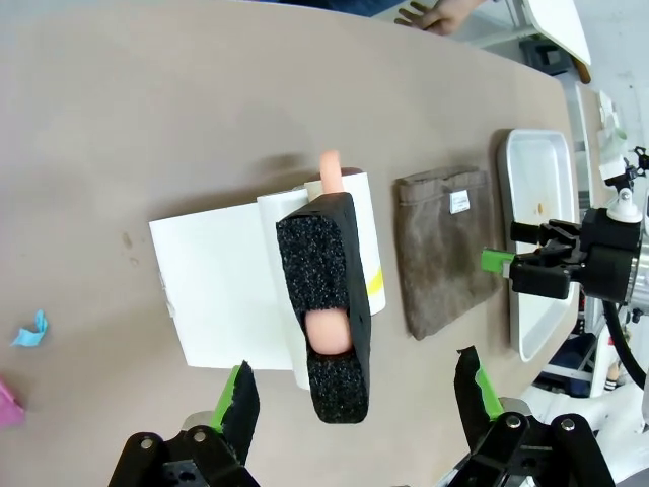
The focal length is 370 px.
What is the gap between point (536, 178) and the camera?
551 mm

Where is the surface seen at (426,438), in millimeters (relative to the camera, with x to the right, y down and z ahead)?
(127, 238, 409)

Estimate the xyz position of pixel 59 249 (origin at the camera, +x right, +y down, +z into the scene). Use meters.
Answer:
(-0.164, 0.000, 0.187)

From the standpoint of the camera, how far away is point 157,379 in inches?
8.91

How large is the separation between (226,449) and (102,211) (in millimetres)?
182

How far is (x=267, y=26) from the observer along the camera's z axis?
0.852 feet

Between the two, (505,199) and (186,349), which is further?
(505,199)

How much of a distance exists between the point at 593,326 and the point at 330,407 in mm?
1976

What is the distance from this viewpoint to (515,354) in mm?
540

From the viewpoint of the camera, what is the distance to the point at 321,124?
0.295 metres

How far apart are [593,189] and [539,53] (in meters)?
1.830

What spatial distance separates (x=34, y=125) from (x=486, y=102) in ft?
1.659

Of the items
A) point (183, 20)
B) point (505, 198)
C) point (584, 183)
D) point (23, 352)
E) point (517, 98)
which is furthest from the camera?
point (584, 183)

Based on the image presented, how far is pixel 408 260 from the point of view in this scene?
35.2 centimetres

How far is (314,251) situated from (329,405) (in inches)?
2.30

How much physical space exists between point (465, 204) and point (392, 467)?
1.047 feet

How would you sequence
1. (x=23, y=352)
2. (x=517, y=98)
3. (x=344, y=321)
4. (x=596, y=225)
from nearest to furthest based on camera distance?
(x=344, y=321) < (x=23, y=352) < (x=596, y=225) < (x=517, y=98)

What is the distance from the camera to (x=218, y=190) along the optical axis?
0.248 metres

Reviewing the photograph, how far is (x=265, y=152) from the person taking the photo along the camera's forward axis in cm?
26.7

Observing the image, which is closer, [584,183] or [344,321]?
[344,321]

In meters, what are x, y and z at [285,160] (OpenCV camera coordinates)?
(-0.031, -0.068, 0.278)

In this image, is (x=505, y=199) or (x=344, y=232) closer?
(x=344, y=232)

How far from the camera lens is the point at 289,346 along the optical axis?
0.199m
